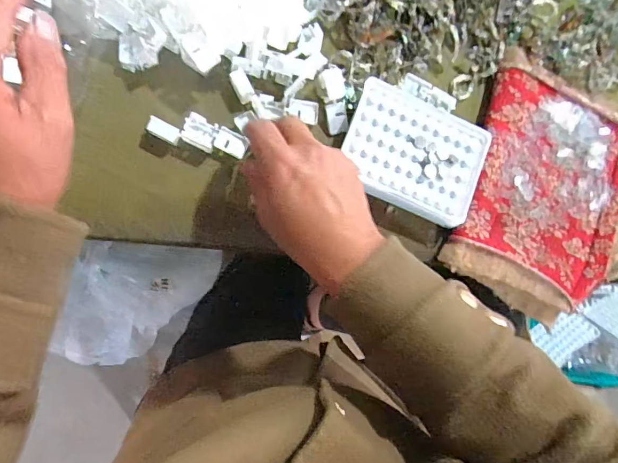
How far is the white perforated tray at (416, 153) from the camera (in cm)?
38.5
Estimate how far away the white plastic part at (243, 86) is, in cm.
37.1
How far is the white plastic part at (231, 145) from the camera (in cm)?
36.8
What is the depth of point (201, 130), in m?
0.360
